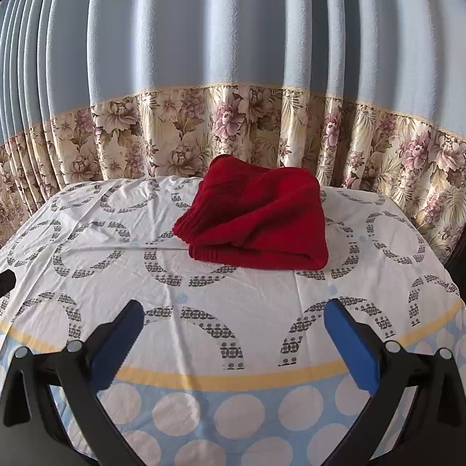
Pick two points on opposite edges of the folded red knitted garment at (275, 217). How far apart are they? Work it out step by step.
Physical span ≈ 19.5 cm
Opposite edges: (191, 204), (325, 225)
Span in the image = sqrt((325 - 191)^2 + (225 - 204)^2) = 136 px
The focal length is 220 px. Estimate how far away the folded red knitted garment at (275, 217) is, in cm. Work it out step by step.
Distance from the camera = focal length * physical span / span in the image = 220 * 19.5 / 136 = 31.5 cm
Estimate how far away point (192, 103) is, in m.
0.599
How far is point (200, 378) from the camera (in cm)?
19.3
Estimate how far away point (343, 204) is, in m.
0.470
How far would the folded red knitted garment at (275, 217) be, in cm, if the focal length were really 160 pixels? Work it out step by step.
Distance from the camera = focal length * physical span / span in the image = 160 * 19.5 / 136 = 22.9 cm
